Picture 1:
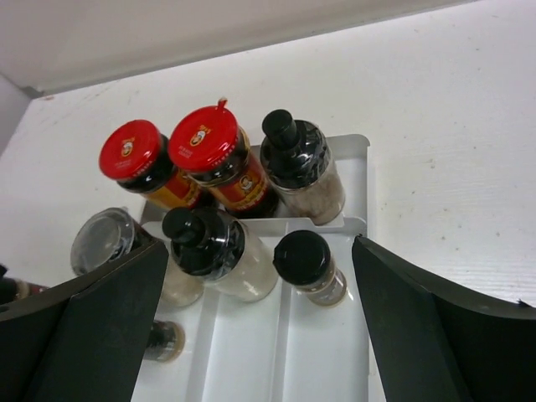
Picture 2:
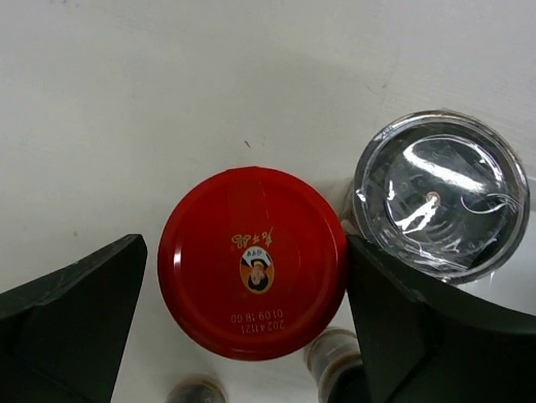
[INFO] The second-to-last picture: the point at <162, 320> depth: 36.6 cm
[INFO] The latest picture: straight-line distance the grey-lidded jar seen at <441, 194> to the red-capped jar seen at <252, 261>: 7.1 cm
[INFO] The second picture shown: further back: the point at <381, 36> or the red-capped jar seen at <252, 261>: the point at <381, 36>
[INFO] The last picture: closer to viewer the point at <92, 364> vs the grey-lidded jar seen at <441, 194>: the point at <92, 364>
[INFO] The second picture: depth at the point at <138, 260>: 14.0 cm
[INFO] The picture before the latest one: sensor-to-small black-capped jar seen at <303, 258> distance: 23.2 cm
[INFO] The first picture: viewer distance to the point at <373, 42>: 45.3 cm
